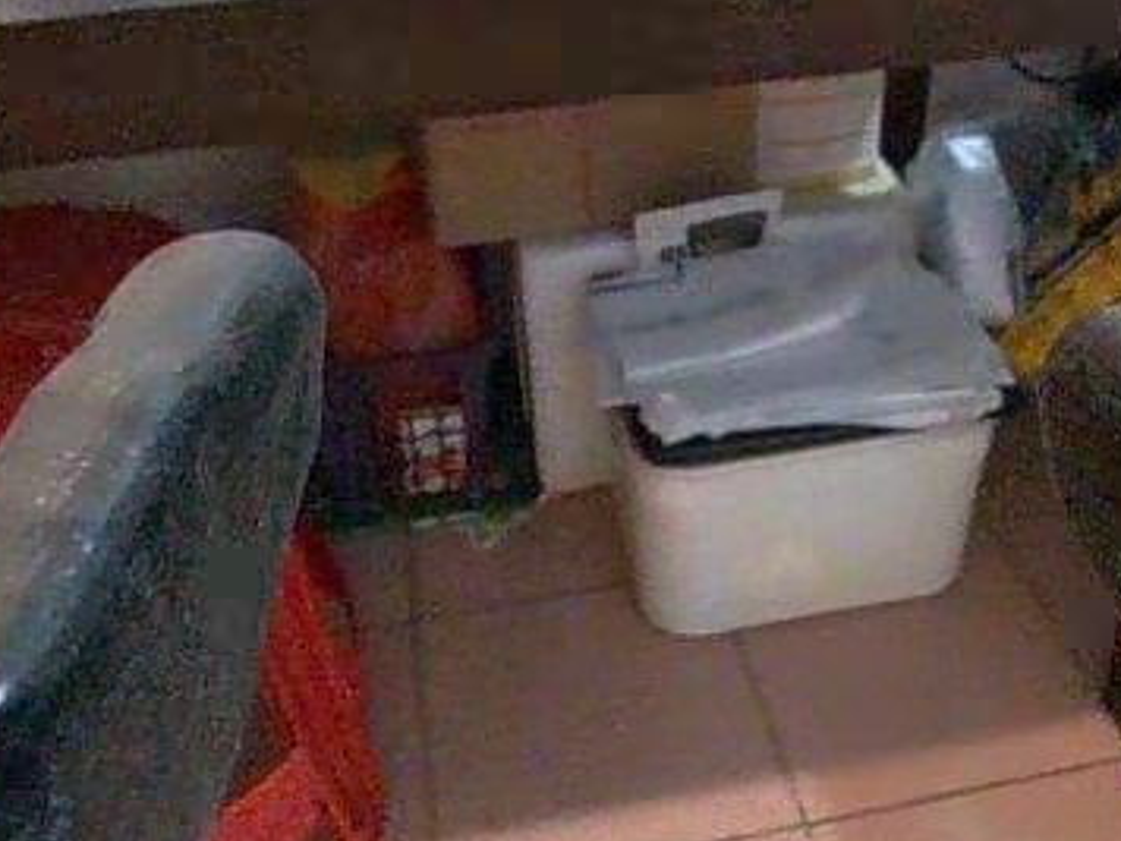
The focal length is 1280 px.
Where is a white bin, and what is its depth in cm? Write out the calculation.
Location: (747, 543)
Opposite edges: (629, 531), (969, 525)
Span in the image = √((969 − 629)² + (531 − 525)²) = 340 px
Physical span ≈ 30.5 cm
Depth = focal length × physical span ÷ span in the image = 1280 × 30.5 ÷ 340 = 114.8 cm
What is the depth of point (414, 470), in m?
1.27
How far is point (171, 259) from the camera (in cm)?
9.4
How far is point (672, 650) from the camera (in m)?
1.13
